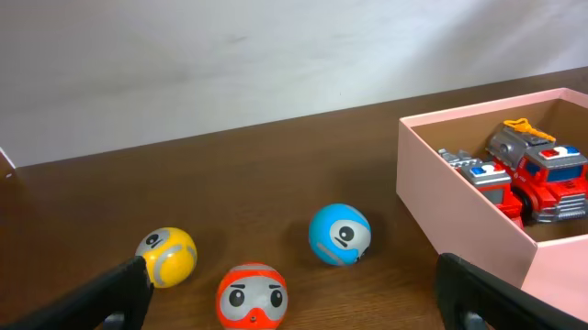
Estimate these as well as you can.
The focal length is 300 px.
If I put my fingers on the right side of the blue ball located at [340, 233], from the camera's view, are they between the blue ball located at [340, 233] and the yellow ball located at [166, 248]?
no

Is the truck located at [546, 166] most distant from the left or right edge of the photo?
left

If a finger tracing straight across the picture must touch the blue ball located at [340, 233] before the truck, does it start from the right or left?
left

In a horizontally flipped print of this photo, which half, left or right, should you tell a friend to check for the part of the box located at [536, 256]?
left

